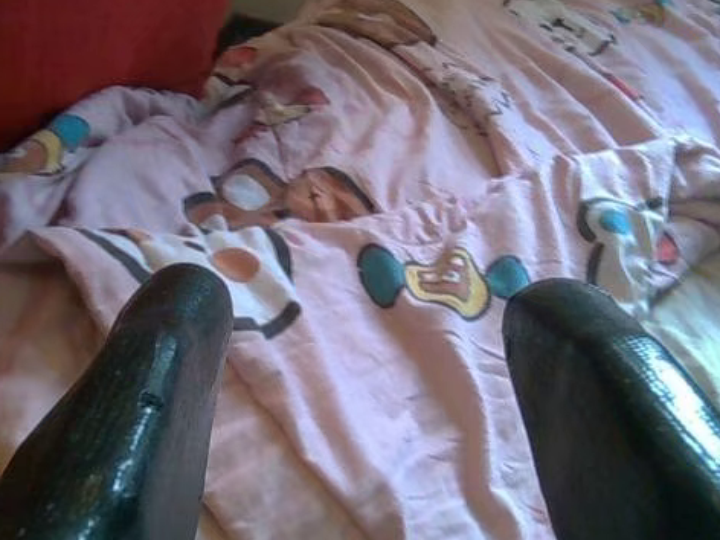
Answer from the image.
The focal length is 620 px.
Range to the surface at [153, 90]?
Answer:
Approximately 62.0 centimetres.
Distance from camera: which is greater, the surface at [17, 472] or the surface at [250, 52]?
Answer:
Farther: the surface at [250, 52]
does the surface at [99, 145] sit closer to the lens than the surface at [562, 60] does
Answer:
Yes.
